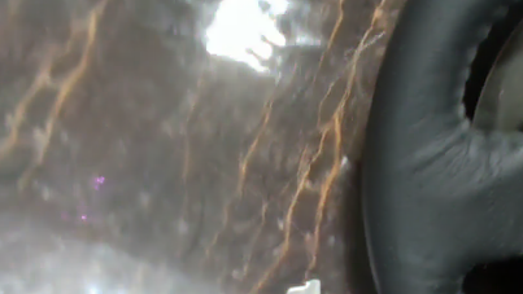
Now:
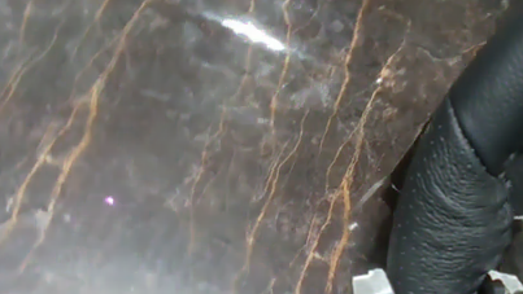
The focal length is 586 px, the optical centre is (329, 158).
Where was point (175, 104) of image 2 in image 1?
[172, 34]
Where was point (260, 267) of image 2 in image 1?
[252, 193]
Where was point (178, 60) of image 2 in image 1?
out of view
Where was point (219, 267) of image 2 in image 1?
[213, 191]
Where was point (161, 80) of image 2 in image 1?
[158, 11]
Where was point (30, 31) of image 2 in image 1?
out of view
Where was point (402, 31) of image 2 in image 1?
out of view
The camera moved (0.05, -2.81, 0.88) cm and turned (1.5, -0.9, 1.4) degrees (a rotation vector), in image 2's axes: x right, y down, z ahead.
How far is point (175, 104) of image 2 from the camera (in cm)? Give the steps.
Same point in image 1: (172, 34)
Lens distortion: small
Without the rotation = (172, 34) rotated by (-1.5, 0.9, -1.4) degrees = (180, 54)
Parallax in y = 54 − 104 = -50 px
Pixels from centre = 54 − 158 = -104 px
Depth = (focal length × move down − pixels from centre × move ahead) / parallax = (586 × (-2.81) − (-104) × 0.88) / (-50) = (-1646.66 − (-91.52)) / (-50) = -1555.14 / (-50) = 31.1 cm
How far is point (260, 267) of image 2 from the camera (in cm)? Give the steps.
Same point in image 1: (252, 193)
Lens distortion: small
Without the rotation = (252, 193) rotated by (-1.5, 0.9, -1.4) degrees = (262, 210)
Parallax in y = 210 − 267 = -57 px
Pixels from centre = 210 − 158 = 52 px
Depth = (focal length × move down − pixels from centre × move ahead) / parallax = (586 × (-2.81) − 52 × 0.88) / (-57) = (-1646.66 − 45.76) / (-57) = -1692.42 / (-57) = 29.7 cm
